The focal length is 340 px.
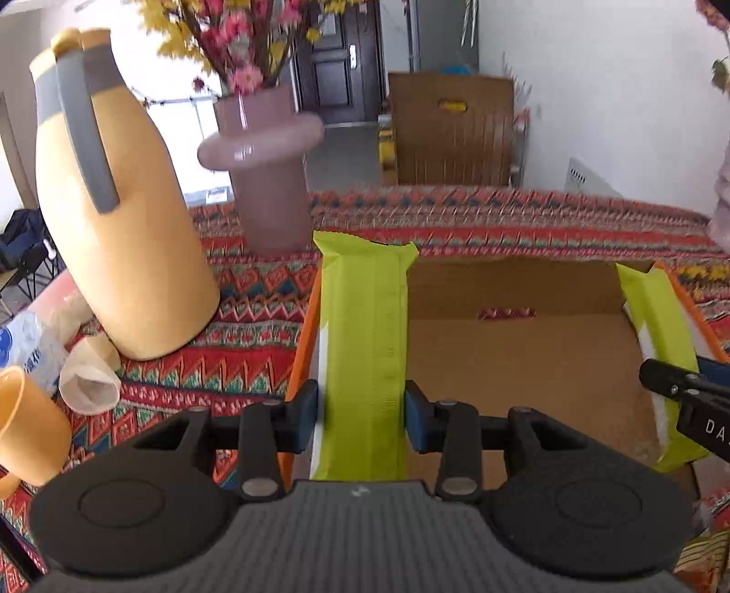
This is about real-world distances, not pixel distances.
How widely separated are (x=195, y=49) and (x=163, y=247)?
197 mm

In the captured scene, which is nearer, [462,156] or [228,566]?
[228,566]

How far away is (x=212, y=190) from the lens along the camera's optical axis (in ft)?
8.337

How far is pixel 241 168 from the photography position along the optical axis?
12.78 inches

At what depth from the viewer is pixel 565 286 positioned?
274 millimetres

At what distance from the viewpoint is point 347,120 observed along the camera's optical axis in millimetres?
4062

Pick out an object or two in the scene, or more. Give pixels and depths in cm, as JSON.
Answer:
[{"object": "yellow jug", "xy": [114, 219], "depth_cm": 20.5}, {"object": "open box", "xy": [525, 365], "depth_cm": 25.9}]

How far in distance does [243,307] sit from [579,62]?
1565mm

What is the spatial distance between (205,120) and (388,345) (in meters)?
2.742

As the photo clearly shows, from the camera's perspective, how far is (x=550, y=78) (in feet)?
3.988

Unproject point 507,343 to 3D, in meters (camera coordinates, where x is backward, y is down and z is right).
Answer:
(-0.278, 0.034, 0.128)

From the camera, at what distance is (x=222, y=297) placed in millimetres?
359

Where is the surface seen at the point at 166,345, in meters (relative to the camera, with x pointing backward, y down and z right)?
(-0.290, 0.040, -0.189)

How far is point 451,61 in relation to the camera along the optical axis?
220.6 centimetres

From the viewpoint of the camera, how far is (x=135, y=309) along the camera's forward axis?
0.836ft

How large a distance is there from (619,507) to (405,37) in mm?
4572

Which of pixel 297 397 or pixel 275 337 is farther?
pixel 275 337

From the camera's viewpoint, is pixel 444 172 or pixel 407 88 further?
pixel 444 172
